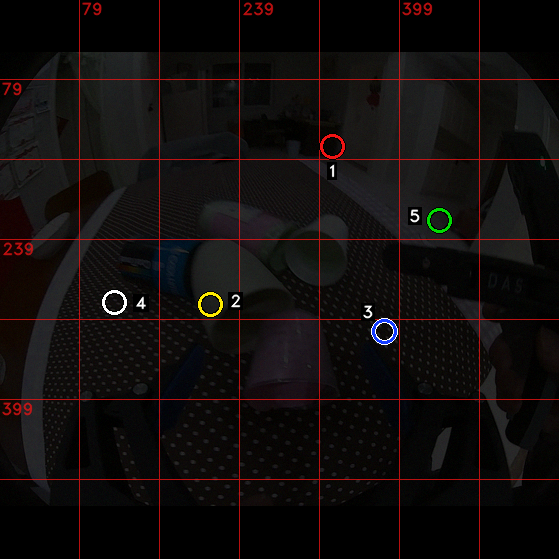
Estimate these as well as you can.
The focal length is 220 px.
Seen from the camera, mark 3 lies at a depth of 21.8 cm.
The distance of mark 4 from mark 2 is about 18.4 cm.
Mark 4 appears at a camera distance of 22.6 cm.
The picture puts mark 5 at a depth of 212.0 cm.
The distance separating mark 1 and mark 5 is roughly 245.8 cm.
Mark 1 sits 340.6 cm from the camera.
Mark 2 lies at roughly 15.7 cm from the camera.
